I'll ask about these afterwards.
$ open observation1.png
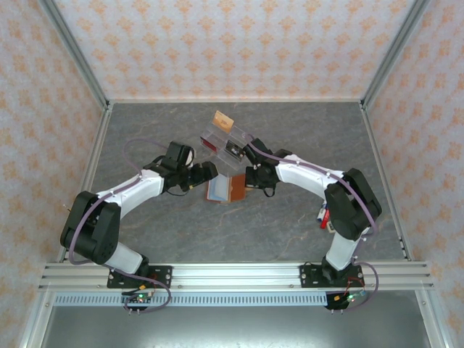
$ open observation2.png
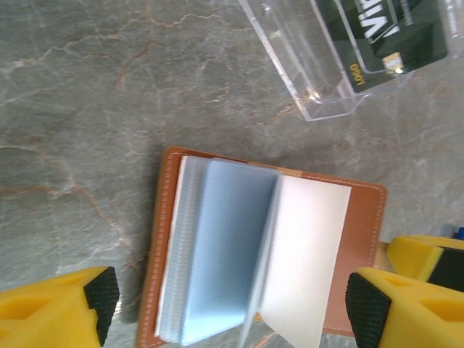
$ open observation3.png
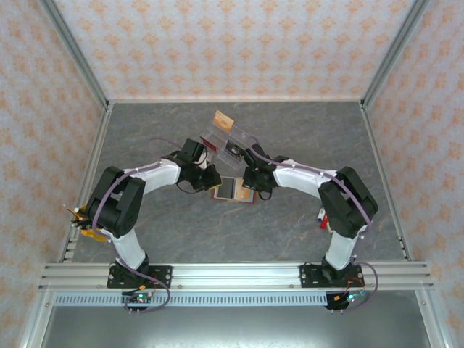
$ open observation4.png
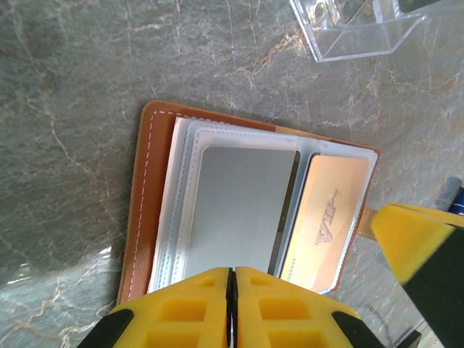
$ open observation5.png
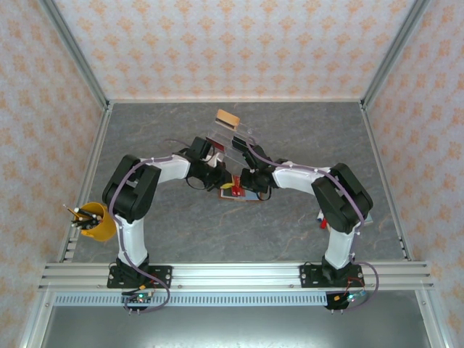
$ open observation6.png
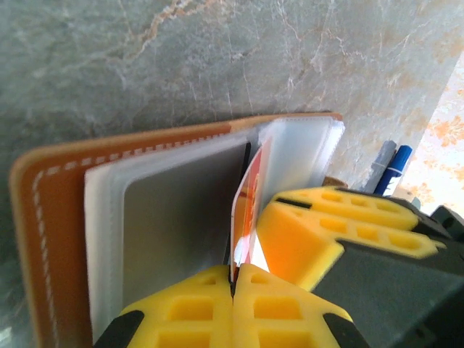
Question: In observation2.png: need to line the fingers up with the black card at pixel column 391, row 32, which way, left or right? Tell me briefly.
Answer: Right, that's it.

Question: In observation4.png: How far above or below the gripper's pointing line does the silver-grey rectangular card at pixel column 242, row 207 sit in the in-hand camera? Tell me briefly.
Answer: 8 mm up.

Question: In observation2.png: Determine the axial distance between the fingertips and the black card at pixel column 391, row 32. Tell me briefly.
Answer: 117 mm forward.

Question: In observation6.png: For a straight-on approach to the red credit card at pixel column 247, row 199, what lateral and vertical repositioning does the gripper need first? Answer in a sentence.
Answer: That's 5 mm right and 21 mm up.

